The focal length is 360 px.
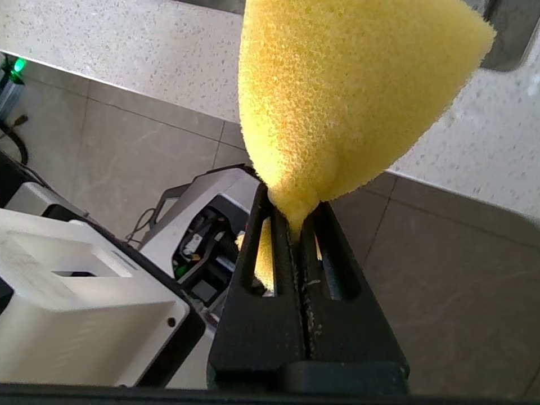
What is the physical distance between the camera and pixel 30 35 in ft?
1.404

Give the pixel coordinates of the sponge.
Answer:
(343, 84)

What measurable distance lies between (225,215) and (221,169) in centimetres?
14.6

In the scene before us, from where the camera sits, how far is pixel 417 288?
119.8cm

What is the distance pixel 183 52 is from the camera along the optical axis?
0.374m

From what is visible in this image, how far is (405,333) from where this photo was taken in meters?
1.226

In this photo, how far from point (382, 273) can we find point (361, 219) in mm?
196

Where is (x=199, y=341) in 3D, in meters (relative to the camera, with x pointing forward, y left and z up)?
(0.429, 0.086, -0.166)

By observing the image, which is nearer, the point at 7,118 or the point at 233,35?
the point at 233,35

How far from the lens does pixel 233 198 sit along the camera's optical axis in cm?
111.1

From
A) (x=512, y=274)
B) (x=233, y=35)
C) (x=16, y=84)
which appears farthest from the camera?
(x=16, y=84)

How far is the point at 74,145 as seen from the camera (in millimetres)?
1544

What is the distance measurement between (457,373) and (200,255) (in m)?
0.925

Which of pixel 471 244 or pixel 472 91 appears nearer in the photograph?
pixel 472 91

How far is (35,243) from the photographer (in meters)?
0.330

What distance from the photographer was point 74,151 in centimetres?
154.7

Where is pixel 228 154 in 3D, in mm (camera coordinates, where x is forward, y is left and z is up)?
(1375, 161, 185)

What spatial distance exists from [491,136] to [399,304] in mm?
1019
